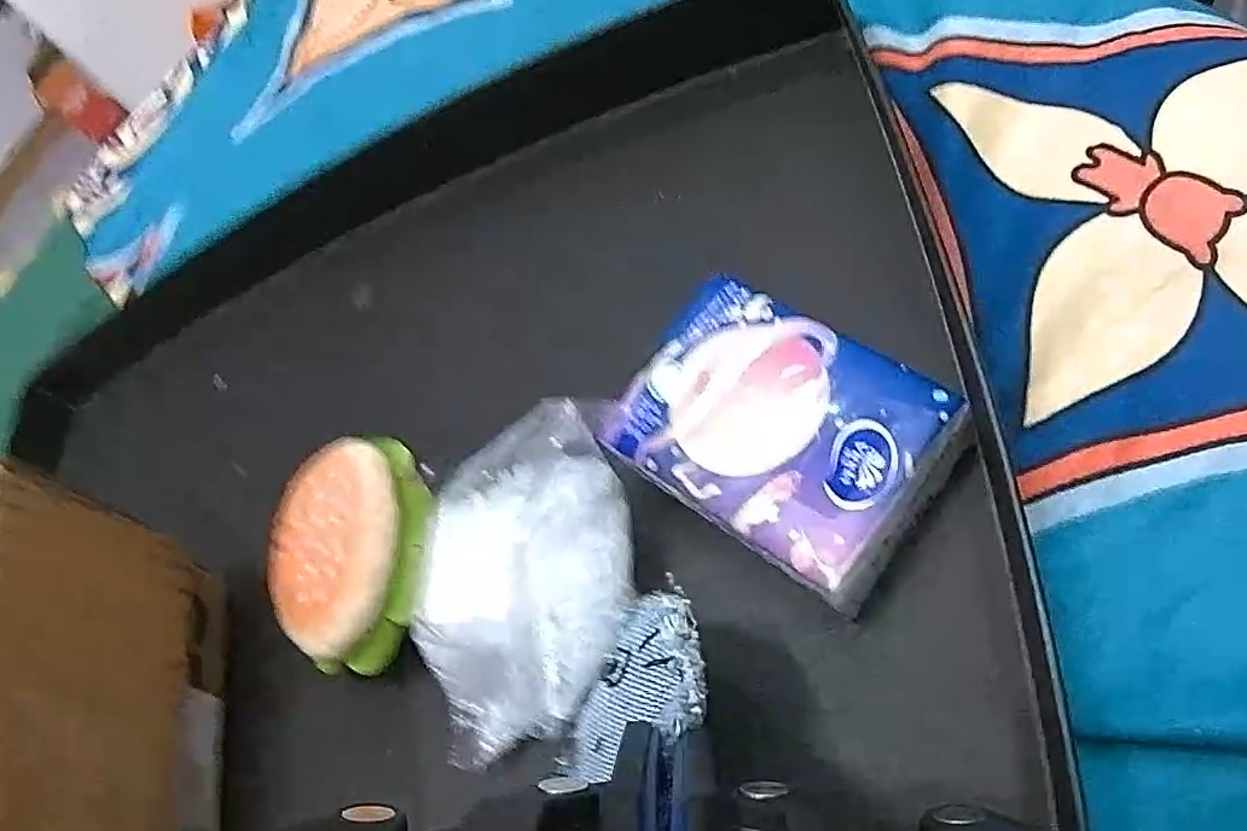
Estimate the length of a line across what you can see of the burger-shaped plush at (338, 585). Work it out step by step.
Real span ≈ 6.3 cm
Opposite edges: (323, 671), (367, 436)
Span in the image = √((367 - 323)² + (671 - 436)²) = 239 px
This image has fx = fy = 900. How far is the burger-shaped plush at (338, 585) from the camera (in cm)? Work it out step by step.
Distance from the camera = focal length · real span / span in the image = 900 · 6.3 / 239 = 23.7 cm
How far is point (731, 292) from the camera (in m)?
0.207
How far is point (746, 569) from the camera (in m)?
0.207
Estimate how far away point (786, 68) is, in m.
0.251
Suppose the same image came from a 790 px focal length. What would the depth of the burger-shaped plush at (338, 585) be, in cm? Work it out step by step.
Distance from the camera = focal length · real span / span in the image = 790 · 6.3 / 239 = 20.8 cm
